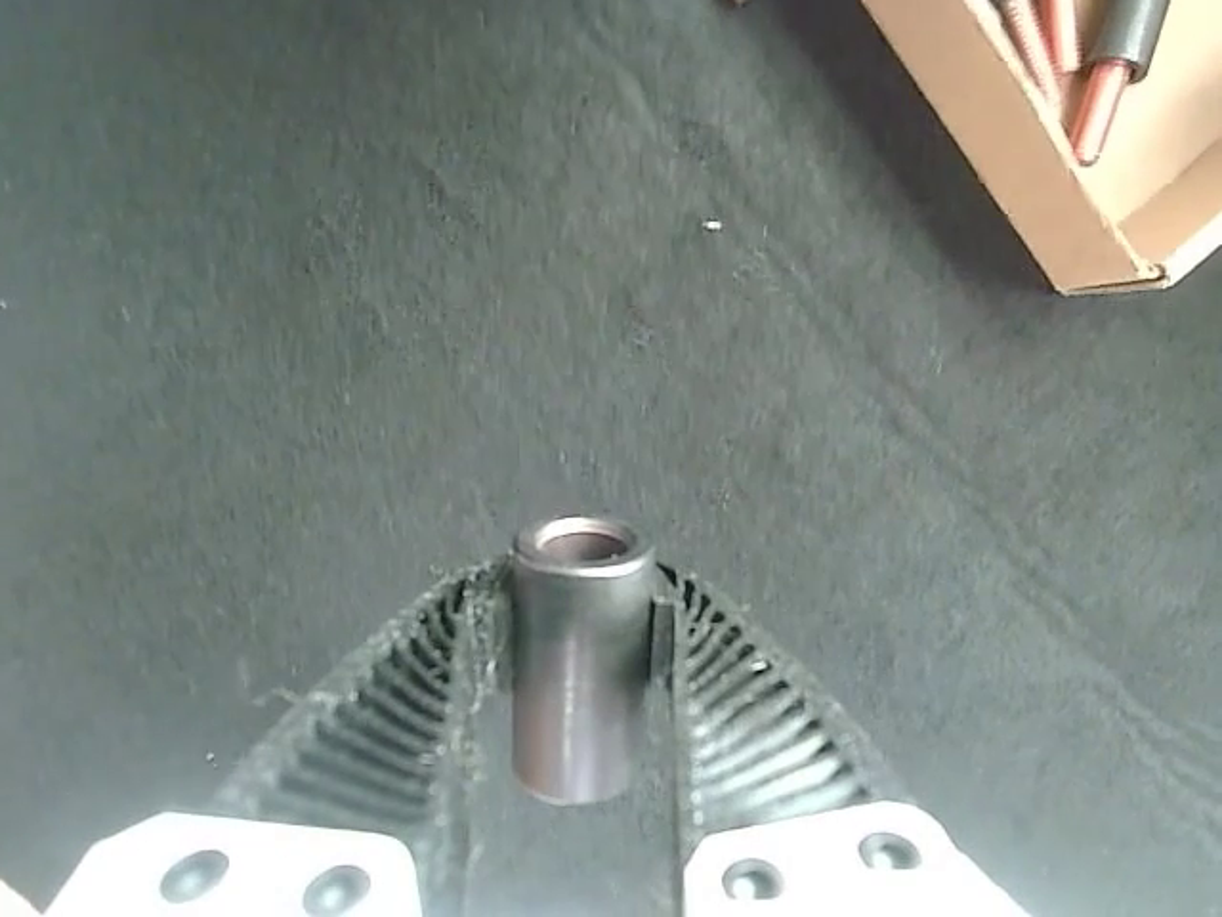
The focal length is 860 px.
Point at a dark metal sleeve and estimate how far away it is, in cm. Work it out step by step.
Pixel: (583, 572)
Edge pixels: (512, 661), (648, 661)
Span in the image = 648 − 512 = 136 px
Real span ≈ 1.9 cm
Distance = focal length × real span ÷ span in the image = 860 × 1.9 ÷ 136 = 12.0 cm
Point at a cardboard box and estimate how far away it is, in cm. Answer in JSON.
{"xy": [1066, 209], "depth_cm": 23.0}
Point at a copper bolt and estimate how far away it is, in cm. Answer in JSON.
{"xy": [1110, 81], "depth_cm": 24.0}
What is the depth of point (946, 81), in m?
0.234
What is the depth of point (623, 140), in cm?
23.7
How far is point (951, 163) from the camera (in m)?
0.254
